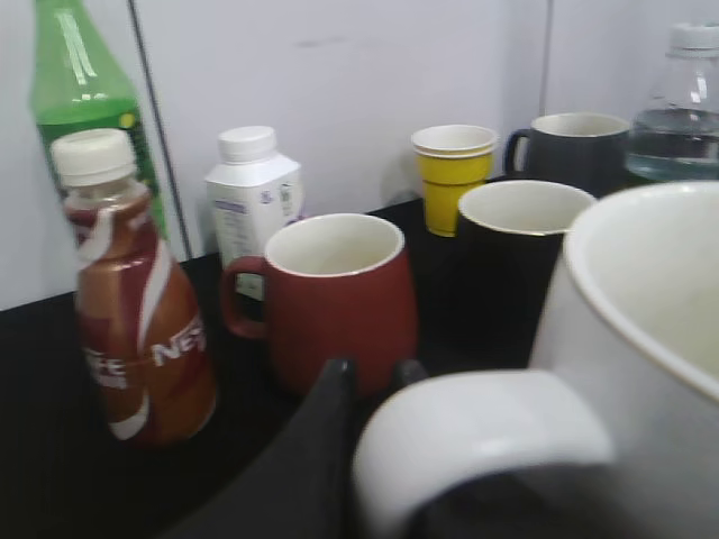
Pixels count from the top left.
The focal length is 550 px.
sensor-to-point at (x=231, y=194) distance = 15.1 inches
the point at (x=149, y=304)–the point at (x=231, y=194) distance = 5.6 inches
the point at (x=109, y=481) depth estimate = 10.5 inches
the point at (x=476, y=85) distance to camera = 22.6 inches
